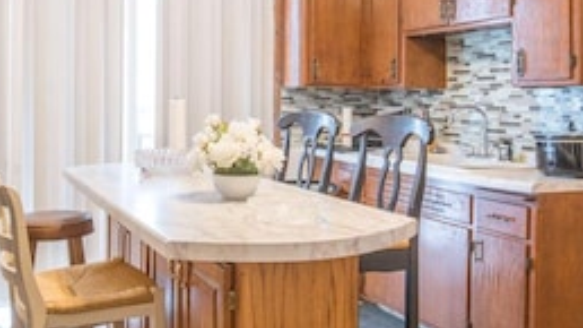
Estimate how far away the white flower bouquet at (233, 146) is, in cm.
200.8
